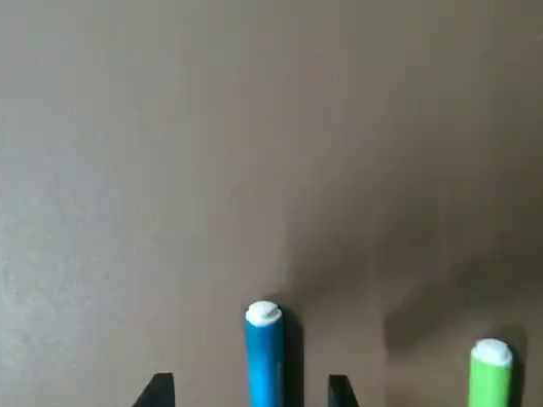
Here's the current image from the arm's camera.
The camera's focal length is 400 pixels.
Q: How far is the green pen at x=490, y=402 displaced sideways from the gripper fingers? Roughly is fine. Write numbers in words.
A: ten centimetres right
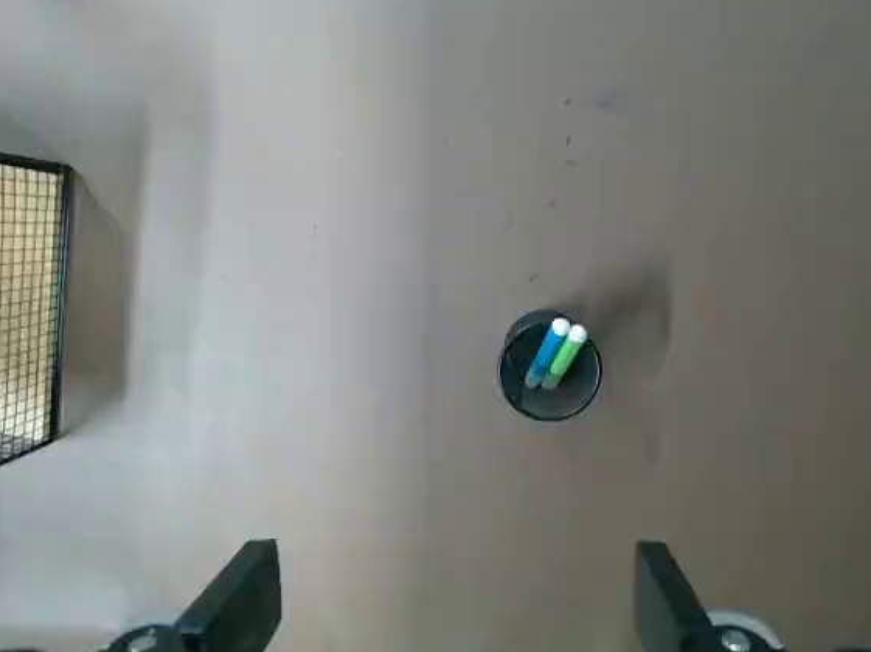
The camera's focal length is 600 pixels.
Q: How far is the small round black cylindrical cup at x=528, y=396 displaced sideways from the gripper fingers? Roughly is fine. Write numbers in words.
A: four centimetres right
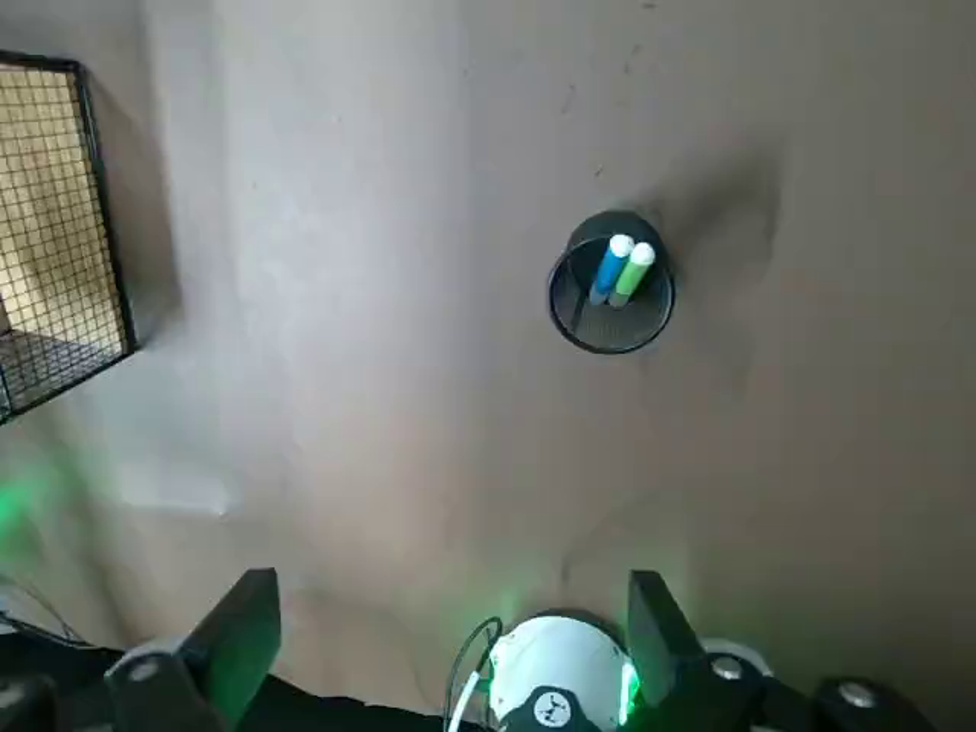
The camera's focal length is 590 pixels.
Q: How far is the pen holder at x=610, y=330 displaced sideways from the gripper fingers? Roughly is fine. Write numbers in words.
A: ten centimetres right
